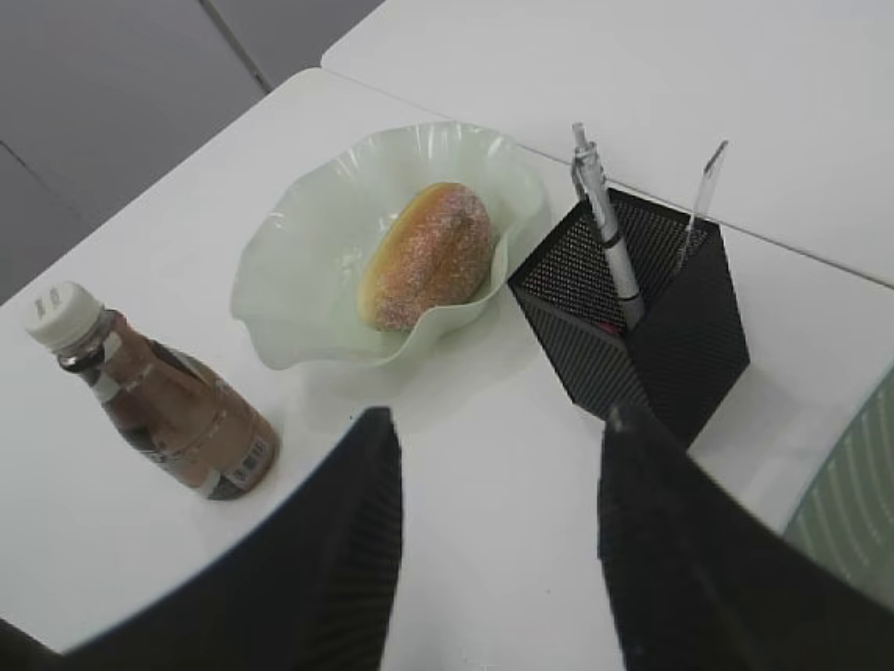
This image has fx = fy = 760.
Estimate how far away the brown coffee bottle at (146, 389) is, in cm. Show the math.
Real span ≈ 16.4 cm
Edge pixels: (31, 304), (263, 475)
Apparent span = √((263 - 31)² + (475 - 304)²) = 288 px
Distance = focal length × real span / apparent span = 760 × 16.4 / 288 = 43.3 cm
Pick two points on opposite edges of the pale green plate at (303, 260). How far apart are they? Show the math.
Real span ≈ 20.9 cm
Edge pixels: (250, 333), (524, 164)
Apparent span = √((524 - 250)² + (333 - 164)²) = 322 px
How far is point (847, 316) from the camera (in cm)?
40.7
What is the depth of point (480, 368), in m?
0.472
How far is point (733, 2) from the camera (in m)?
0.629
